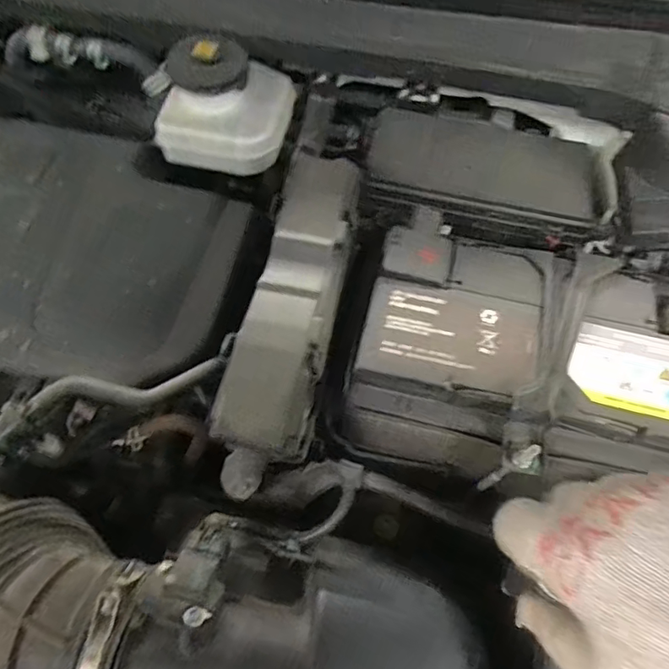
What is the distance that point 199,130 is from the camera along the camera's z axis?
1.572 ft

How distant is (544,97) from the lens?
0.500 metres

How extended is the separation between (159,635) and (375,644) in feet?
0.409

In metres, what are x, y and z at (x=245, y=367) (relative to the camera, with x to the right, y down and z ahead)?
(-0.059, 0.022, 0.346)

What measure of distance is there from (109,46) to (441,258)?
42.4 cm

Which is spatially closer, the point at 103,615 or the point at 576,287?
the point at 103,615

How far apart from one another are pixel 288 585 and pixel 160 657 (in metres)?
0.087

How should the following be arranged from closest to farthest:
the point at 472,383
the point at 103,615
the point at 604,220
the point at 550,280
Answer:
1. the point at 103,615
2. the point at 472,383
3. the point at 550,280
4. the point at 604,220

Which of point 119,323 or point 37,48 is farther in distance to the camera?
point 37,48

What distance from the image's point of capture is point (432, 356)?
38.0 centimetres

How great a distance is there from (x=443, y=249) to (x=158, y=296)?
24.4 cm

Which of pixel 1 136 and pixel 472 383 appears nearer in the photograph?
pixel 472 383

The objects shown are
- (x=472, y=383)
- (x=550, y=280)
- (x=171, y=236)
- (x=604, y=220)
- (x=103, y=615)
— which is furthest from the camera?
(x=604, y=220)

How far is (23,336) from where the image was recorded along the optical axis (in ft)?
1.393

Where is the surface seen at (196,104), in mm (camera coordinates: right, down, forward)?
(-125, -208, 471)

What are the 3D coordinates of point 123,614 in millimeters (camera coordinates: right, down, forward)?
(-119, 158, 294)

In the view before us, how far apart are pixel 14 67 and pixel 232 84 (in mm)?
305

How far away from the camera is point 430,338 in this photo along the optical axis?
0.386 m

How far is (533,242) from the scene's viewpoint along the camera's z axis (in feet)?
1.627

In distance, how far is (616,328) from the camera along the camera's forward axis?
39.5 cm

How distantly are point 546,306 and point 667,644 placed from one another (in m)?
0.269

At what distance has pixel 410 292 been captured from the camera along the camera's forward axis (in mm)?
404

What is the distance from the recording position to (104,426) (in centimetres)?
43.7
